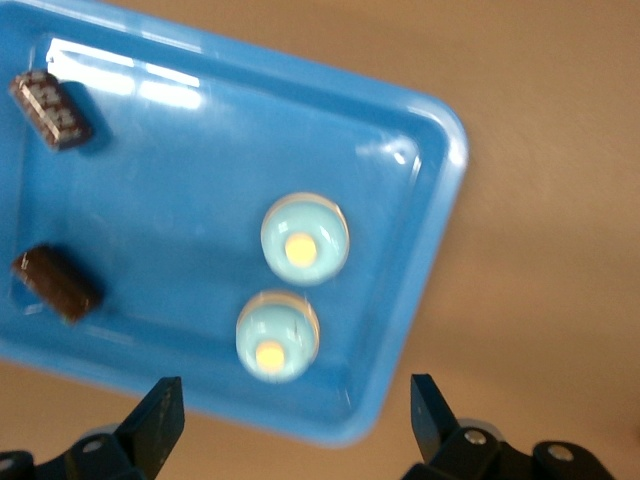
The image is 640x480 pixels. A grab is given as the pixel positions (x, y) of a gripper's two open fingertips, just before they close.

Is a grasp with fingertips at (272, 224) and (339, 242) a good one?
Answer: No

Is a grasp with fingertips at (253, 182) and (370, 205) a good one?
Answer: No

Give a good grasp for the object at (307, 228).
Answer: [[253, 215], [360, 256]]

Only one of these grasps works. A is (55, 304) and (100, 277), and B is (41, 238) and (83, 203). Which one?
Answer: A

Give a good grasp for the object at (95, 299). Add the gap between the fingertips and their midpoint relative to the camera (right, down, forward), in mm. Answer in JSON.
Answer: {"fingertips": [[21, 238], [100, 327]], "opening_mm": 90, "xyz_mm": [-206, 33, 303]}

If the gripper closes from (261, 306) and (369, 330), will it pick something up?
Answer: No

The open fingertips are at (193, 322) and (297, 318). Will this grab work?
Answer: No

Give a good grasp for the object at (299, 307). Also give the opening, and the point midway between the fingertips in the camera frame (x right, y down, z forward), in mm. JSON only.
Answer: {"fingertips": [[226, 315], [331, 348]], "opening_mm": 84, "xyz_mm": [-33, 69, 296]}

